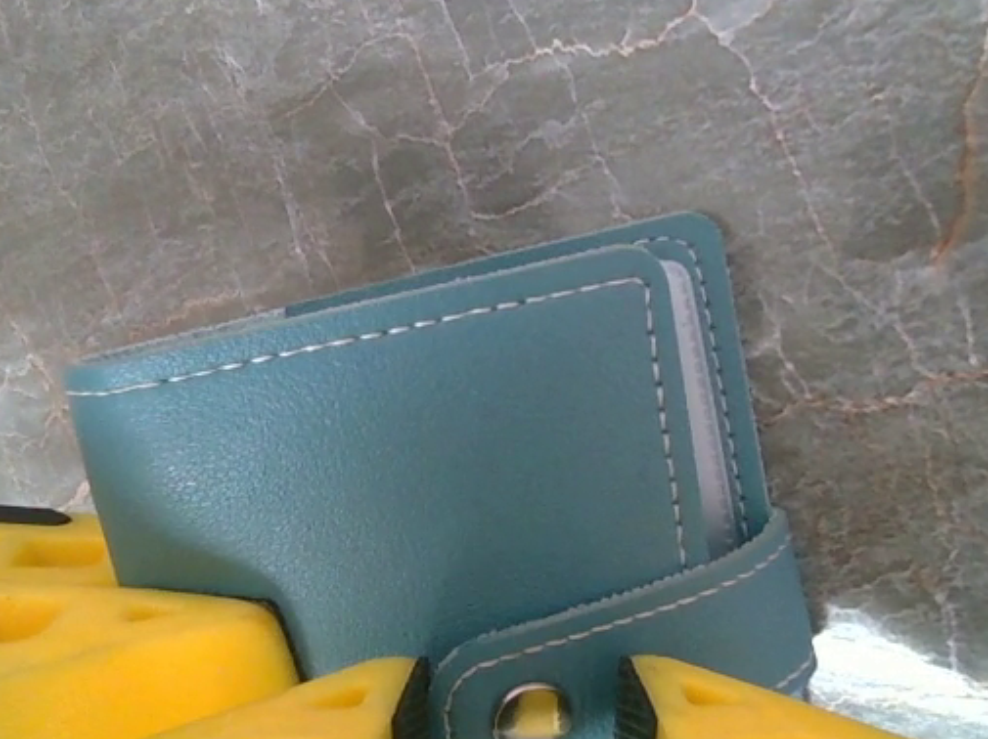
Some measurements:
How far do I shift left or right to line up with the card holder at pixel (398, 466) (millimetres)?
=> Left by 15 mm.
How far do the arm's fingertips sit from the snap at pixel (533, 718) (millimetres)?
=> 5 mm.
The card holder at pixel (398, 466) — how far ahead of the fingertips along the approach axis (millimetres)?
=> 8 mm.
